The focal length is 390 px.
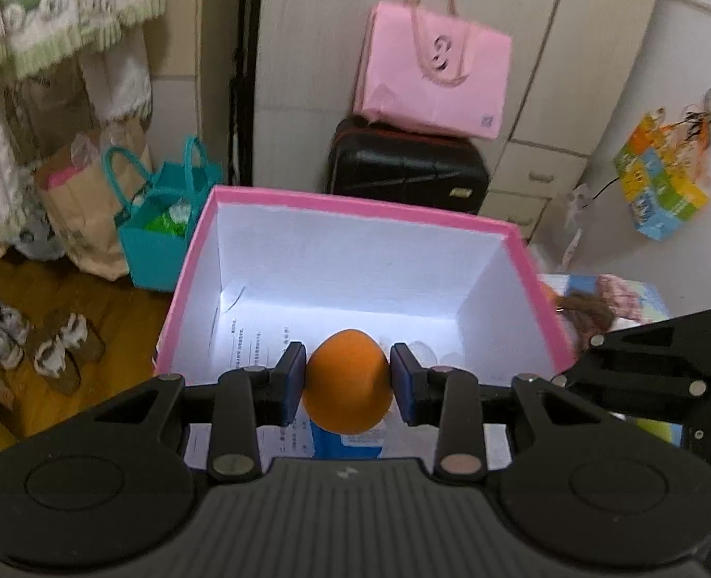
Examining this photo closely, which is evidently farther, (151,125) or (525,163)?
(525,163)

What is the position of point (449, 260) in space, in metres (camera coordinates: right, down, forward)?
(0.069, -0.020, 0.277)

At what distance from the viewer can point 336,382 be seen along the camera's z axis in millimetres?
149

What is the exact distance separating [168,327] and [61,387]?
976mm

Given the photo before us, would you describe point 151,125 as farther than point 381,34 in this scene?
Yes

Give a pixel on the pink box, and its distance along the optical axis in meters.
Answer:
(524, 271), 0.240 meters

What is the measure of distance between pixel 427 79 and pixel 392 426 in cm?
72.7

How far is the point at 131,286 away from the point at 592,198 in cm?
150.5

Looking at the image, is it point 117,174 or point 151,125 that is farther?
point 151,125

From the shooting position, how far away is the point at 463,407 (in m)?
0.086

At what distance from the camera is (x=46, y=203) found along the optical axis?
0.688 m

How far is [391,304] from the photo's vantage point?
0.313 m

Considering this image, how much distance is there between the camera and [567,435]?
65 mm

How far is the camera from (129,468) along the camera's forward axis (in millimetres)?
53

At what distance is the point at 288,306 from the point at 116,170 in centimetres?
75.3

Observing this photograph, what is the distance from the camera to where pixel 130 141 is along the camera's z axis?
2.654 ft

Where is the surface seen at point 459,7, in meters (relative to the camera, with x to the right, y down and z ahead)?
(0.246, -0.639, 0.695)

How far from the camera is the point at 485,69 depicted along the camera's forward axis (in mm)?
720
